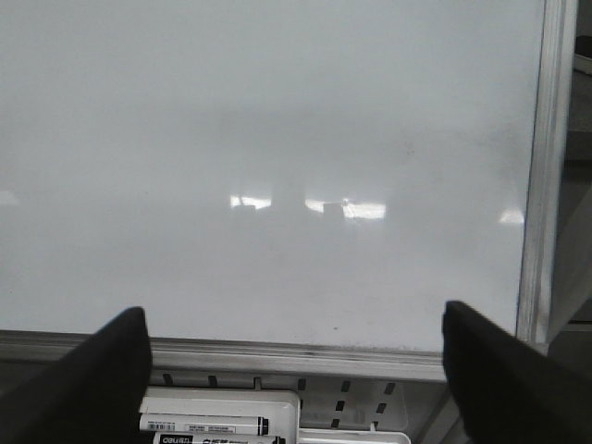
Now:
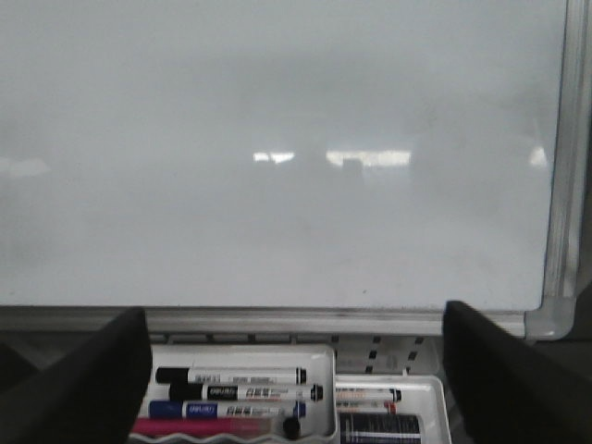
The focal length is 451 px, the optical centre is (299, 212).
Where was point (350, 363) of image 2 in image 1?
[315, 416]
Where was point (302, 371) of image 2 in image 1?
[265, 421]
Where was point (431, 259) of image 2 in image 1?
[405, 296]
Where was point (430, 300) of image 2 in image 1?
[402, 340]
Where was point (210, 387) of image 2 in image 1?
[163, 435]
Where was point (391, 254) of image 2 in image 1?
[364, 289]
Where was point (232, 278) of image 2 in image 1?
[196, 308]
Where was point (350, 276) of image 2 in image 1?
[321, 310]
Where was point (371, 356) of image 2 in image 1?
[338, 408]
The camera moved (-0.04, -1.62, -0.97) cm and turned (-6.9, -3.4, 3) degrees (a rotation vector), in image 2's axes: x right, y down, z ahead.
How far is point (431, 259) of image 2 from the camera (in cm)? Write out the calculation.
Same point in image 1: (405, 296)
Lens distortion: small
Corrected for the turn = (405, 296) rotated by (6.9, 3.4, -3) degrees = (435, 235)
Shift in y = 235 − 259 = -24 px
Pixels from centre = 235 − 212 = 23 px
Depth = (focal length × move down − pixels from centre × move ahead) ÷ shift = (451 × (-1.62) − 23 × (-0.97)) ÷ (-24) = (-730.62 − (-22.31)) ÷ (-24) = -708.31 ÷ (-24) = 29.5 cm
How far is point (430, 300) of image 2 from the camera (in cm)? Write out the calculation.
Same point in image 1: (402, 340)
Lens distortion: small
Corrected for the turn = (402, 340) rotated by (6.9, 3.4, -3) degrees = (433, 278)
Shift in y = 278 − 300 = -22 px
Pixels from centre = 278 − 212 = 66 px
Depth = (focal length × move down − pixels from centre × move ahead) ÷ shift = (451 × (-1.62) − 66 × (-0.97)) ÷ (-22) = (-730.62 − (-64.02)) ÷ (-22) = -666.6 ÷ (-22) = 30.3 cm
